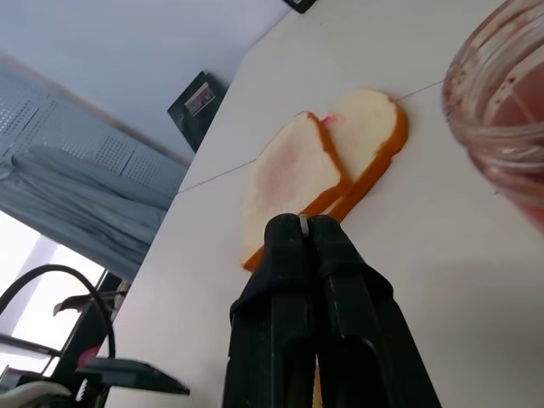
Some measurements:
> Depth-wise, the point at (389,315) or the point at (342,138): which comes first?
The point at (389,315).
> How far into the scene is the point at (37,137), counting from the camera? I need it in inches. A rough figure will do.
54 in.
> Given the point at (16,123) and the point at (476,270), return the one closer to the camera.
The point at (476,270).
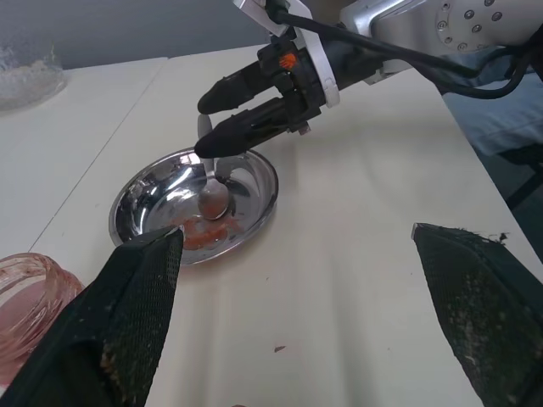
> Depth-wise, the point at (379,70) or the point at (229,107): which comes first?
The point at (379,70).
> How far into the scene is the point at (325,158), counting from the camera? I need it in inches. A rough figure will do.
13 in.
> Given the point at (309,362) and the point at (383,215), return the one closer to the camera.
The point at (309,362).
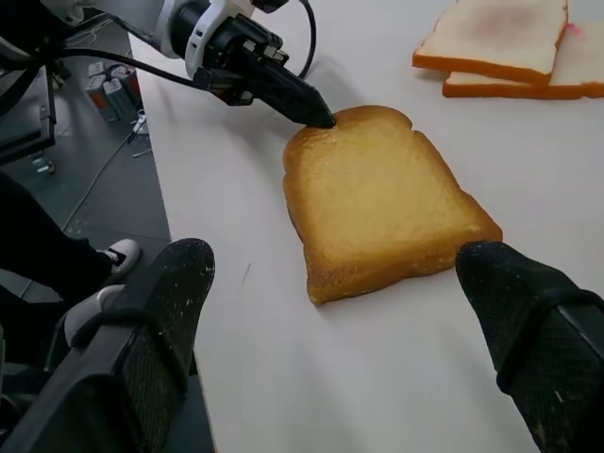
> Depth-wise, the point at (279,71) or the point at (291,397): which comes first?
The point at (291,397).
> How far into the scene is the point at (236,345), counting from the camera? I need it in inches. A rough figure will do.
9 in.
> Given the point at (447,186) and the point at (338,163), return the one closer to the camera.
The point at (447,186).
